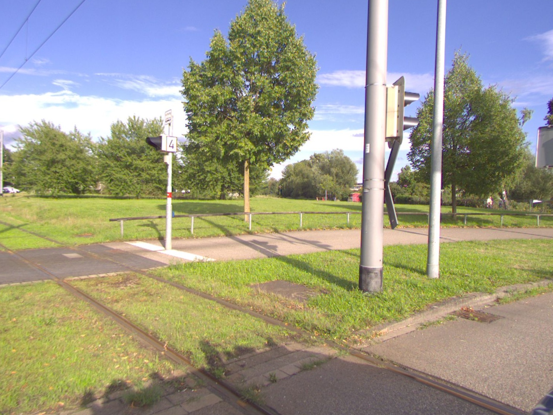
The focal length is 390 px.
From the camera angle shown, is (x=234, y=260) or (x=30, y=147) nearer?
(x=234, y=260)

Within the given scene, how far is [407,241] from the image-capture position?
12.2m

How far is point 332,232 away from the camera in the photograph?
14.4 m

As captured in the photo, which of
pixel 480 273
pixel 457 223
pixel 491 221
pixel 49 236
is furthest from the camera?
pixel 491 221

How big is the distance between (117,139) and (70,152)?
5520 mm

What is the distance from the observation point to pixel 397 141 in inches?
244

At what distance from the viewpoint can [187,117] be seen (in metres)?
15.8

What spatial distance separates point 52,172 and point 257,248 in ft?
127

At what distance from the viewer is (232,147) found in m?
15.7

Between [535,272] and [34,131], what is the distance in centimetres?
4758

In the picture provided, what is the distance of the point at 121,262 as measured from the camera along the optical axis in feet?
26.8

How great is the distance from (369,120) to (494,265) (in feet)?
14.8

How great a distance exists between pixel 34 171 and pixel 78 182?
14.8 ft

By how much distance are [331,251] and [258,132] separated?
23.4 feet

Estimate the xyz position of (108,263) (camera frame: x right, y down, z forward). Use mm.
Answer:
(-3579, 1141, 8032)

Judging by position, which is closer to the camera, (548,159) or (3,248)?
(3,248)

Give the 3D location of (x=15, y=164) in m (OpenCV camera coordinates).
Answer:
(-28.94, -4.64, 40.76)

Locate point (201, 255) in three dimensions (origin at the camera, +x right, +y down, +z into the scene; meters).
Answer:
(-1.81, 1.10, 9.14)

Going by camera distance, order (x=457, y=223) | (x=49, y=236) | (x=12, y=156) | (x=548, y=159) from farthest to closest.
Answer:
(x=12, y=156) > (x=457, y=223) > (x=49, y=236) > (x=548, y=159)

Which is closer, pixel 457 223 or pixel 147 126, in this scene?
pixel 457 223

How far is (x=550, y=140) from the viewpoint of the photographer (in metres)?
11.2

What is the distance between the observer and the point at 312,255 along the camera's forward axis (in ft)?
30.2

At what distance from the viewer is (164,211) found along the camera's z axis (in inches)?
821
